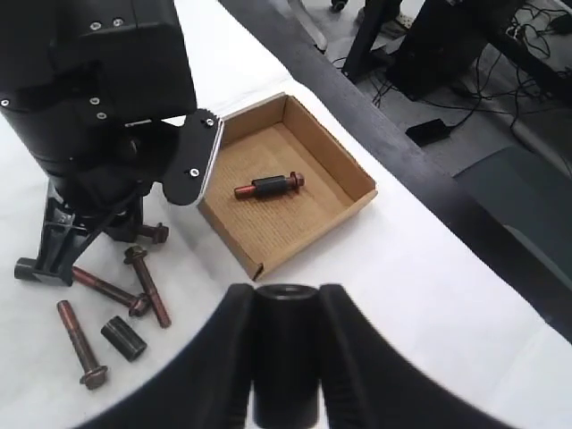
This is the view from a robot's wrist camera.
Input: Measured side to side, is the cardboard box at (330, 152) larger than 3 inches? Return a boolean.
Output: True
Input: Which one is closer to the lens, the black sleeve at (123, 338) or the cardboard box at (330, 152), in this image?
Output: black sleeve
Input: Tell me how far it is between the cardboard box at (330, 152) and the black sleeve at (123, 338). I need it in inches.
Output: 10.6
